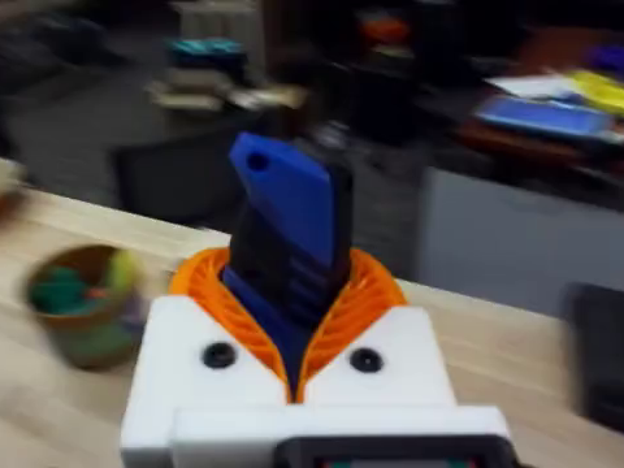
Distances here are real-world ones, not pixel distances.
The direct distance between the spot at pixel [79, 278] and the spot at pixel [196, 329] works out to 2 feet.
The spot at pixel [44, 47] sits 14 feet from the camera.
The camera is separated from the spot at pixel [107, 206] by 8 feet.
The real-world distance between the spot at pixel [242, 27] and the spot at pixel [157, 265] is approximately 10 feet.
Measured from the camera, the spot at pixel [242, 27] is 11 feet away.
